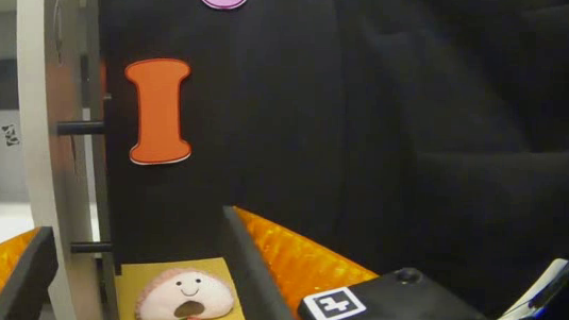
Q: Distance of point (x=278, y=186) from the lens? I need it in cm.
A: 108.9
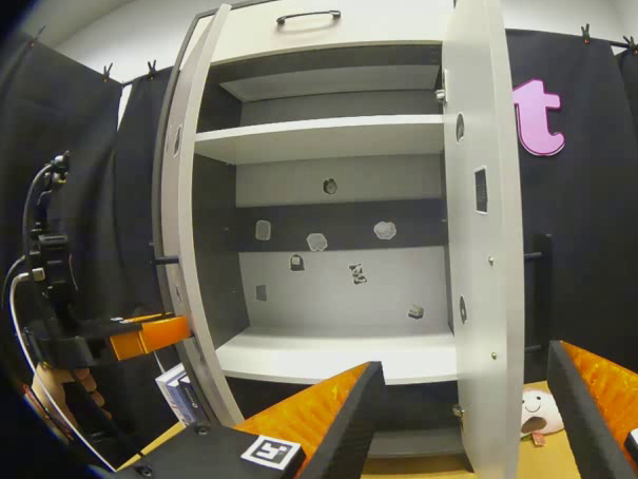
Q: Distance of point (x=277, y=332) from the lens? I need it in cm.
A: 81.8
